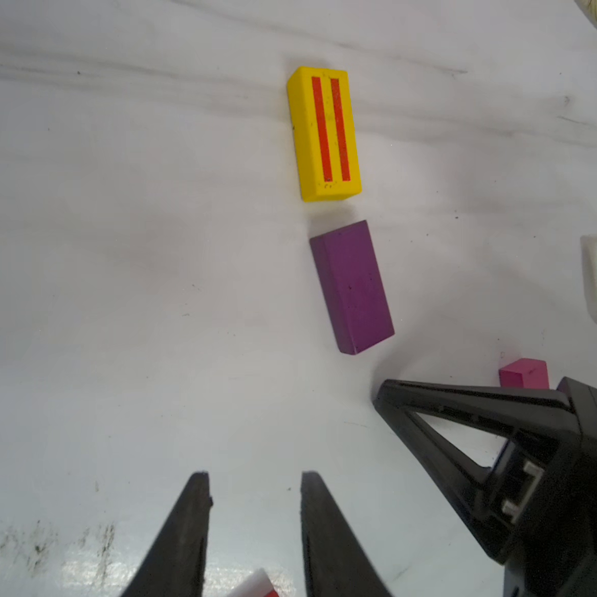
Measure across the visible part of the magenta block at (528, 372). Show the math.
Real size ≈ 3.2 cm
Edge pixels: (498, 371), (547, 374)
Size in pixels = √((547 − 498)² + (374 − 371)²) = 49 px
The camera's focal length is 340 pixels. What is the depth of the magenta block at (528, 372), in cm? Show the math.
Distance from the camera = focal length × real size / size in pixels = 340 × 3.2 / 49 = 22.2 cm
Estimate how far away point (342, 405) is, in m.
0.186
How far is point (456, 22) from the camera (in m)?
0.222
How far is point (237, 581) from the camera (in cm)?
16.3
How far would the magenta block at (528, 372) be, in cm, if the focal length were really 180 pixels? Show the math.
Distance from the camera = focal length × real size / size in pixels = 180 × 3.2 / 49 = 11.8 cm
